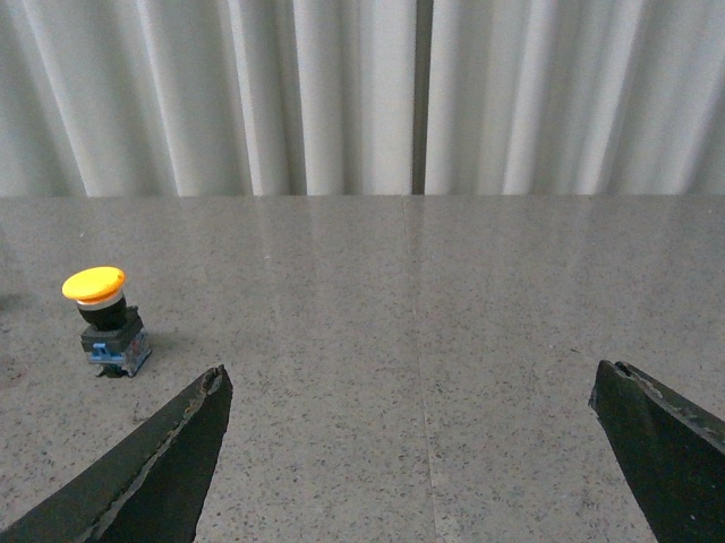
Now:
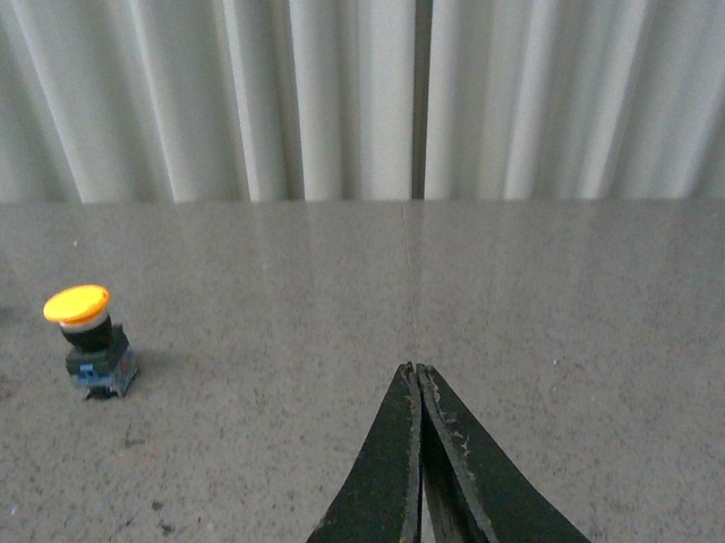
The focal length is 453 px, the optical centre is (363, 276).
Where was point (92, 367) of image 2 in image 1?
[104, 345]
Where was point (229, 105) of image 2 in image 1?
[233, 101]
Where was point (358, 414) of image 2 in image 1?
[359, 394]
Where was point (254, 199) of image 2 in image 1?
[257, 194]
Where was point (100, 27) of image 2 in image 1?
[107, 24]
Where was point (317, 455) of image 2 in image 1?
[319, 431]
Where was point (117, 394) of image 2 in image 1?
[127, 373]
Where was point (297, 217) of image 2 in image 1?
[299, 211]
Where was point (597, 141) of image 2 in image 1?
[594, 138]
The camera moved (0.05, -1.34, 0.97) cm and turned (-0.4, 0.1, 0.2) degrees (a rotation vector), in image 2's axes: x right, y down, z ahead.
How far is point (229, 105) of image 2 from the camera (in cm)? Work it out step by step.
Match in image 1: (233, 101)
Lens distortion: small
Without the rotation = (233, 101) rotated by (0.4, -0.1, -0.2) degrees = (231, 98)
Shift in y = 98 - 105 = -7 px, too small to triangulate
Depth ≈ 63.7 cm
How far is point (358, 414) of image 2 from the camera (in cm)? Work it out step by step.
Match in image 1: (359, 394)
Lens distortion: small
Without the rotation = (359, 394) rotated by (0.4, -0.1, -0.2) degrees = (359, 391)
Shift in y = 391 - 414 = -23 px
Pixels from centre = 391 - 276 = 115 px
Depth = (focal length × move down - pixels from centre × move ahead) / shift = (453 × (-1.34) - 115 × 0.97) / (-23) = (-607.02 - 111.55) / (-23) = -718.57 / (-23) = 31.2 cm
